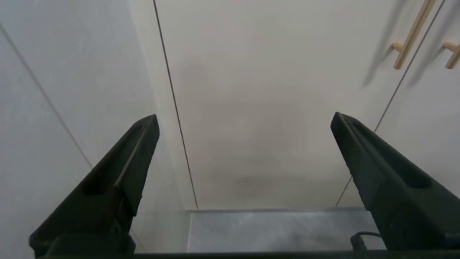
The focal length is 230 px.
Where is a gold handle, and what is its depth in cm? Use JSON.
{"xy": [451, 46], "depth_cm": 36.2}
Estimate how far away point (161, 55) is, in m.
0.358
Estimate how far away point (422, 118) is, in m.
0.469
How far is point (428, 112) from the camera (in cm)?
45.9
